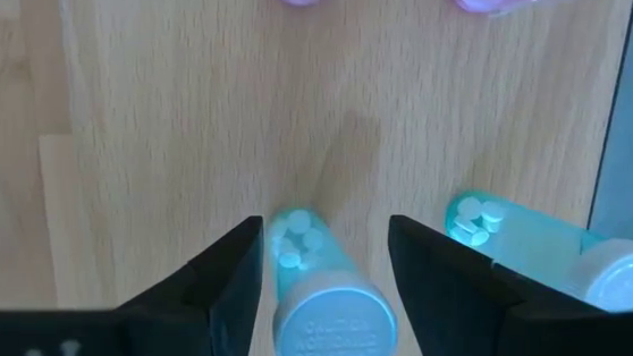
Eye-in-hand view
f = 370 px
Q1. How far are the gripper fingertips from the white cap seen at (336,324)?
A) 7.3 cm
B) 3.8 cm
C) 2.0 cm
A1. B

